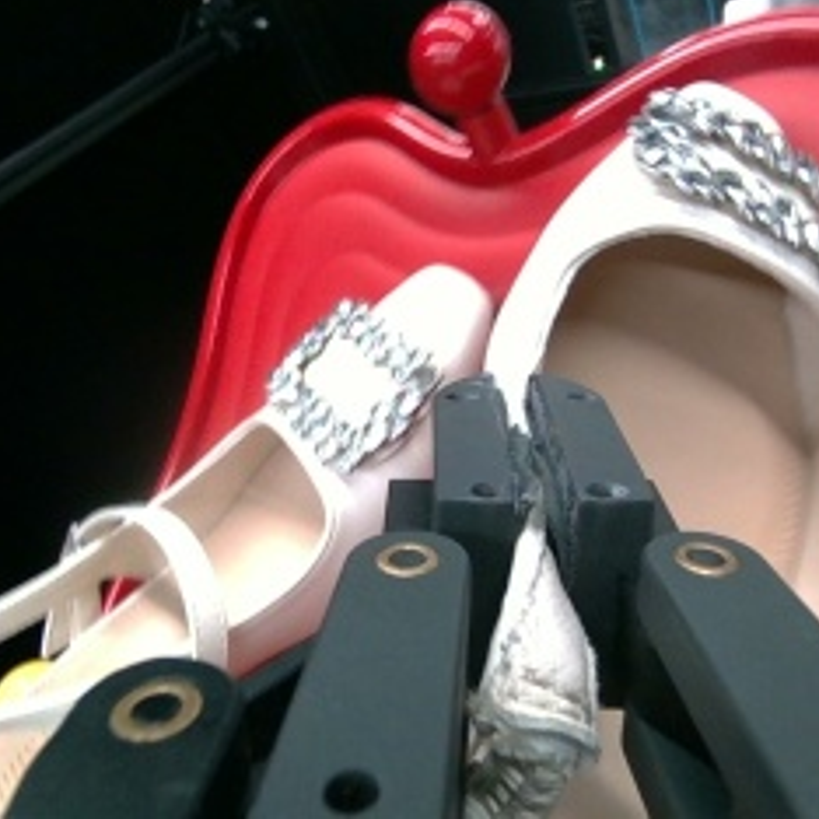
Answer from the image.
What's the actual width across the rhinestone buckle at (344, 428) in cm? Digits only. 4.1
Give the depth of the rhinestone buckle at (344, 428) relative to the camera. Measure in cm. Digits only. 21.0
